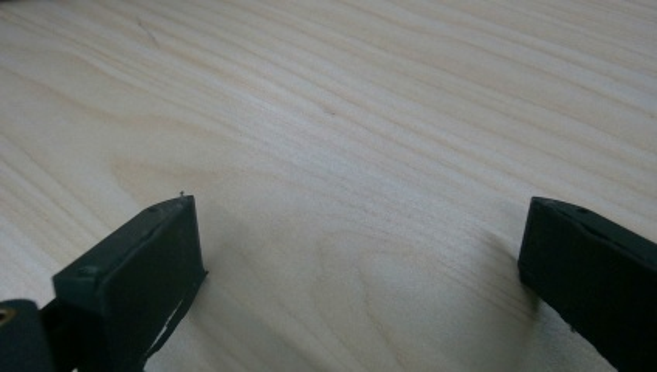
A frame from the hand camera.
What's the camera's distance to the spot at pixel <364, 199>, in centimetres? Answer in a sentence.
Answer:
In camera coordinates, the spot at pixel <364, 199> has a depth of 10.7 centimetres.
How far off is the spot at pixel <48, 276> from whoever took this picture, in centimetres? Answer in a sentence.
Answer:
The distance from the camera to the spot at pixel <48, 276> is 9.6 centimetres.
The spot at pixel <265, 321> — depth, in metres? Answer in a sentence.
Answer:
The camera is separated from the spot at pixel <265, 321> by 0.090 metres.
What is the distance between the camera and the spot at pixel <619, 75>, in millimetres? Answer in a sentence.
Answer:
In this image, the depth of the spot at pixel <619, 75> is roughly 130 millimetres.
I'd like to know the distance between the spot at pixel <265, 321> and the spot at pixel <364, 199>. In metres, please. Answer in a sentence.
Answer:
Going straight from the spot at pixel <265, 321> to the spot at pixel <364, 199> covers 0.046 metres.
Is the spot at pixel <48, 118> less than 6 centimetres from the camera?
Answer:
No.
